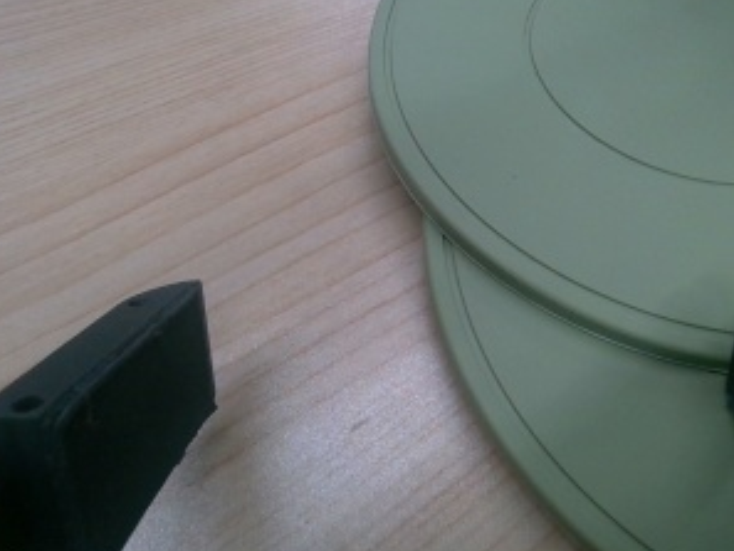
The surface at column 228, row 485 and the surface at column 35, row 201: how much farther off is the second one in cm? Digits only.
3.3

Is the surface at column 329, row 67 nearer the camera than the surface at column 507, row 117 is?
No.

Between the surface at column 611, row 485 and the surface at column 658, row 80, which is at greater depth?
surface at column 658, row 80

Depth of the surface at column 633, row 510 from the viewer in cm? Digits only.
7.7

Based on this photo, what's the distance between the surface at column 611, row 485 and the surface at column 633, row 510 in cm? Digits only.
0.4

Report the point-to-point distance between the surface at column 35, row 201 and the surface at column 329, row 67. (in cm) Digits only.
8.3

